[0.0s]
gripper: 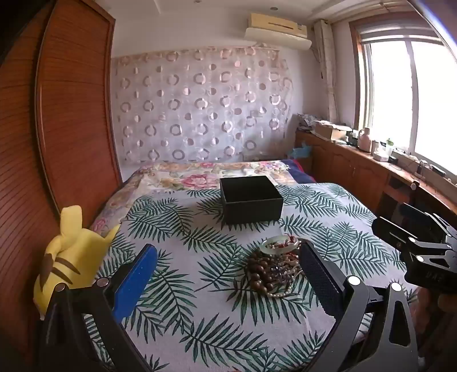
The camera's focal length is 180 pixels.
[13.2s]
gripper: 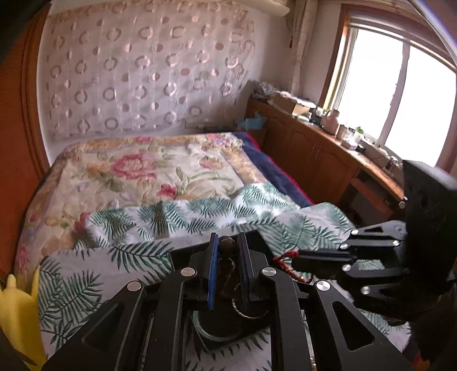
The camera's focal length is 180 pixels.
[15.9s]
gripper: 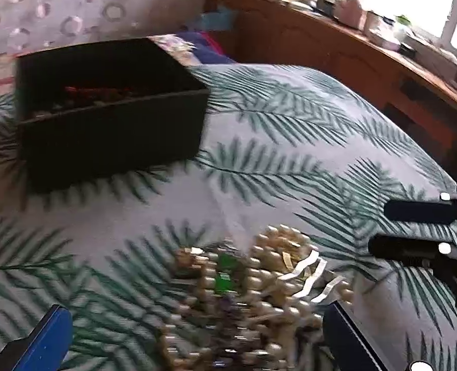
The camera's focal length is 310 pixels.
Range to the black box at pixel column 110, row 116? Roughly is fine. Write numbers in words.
Seventeen centimetres

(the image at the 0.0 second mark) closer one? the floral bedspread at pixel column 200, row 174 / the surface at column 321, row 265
The surface at column 321, row 265

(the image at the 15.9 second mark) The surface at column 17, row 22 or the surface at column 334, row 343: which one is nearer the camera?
The surface at column 334, row 343

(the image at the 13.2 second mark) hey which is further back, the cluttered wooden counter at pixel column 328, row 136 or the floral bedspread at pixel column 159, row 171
The cluttered wooden counter

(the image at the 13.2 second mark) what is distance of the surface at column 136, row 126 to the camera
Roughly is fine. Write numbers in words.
One hundred fifty-seven centimetres

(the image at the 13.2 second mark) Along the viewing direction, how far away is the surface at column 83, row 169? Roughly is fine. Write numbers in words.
Seventy-one centimetres

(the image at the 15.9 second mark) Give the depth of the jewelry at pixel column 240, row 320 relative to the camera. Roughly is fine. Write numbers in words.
Thirteen centimetres

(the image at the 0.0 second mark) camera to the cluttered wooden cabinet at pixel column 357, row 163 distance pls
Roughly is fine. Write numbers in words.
One hundred twenty-three centimetres

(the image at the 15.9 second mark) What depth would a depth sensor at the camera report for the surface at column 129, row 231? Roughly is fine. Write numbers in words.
Seventeen centimetres

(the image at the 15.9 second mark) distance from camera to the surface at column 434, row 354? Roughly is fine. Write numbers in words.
Fifteen centimetres

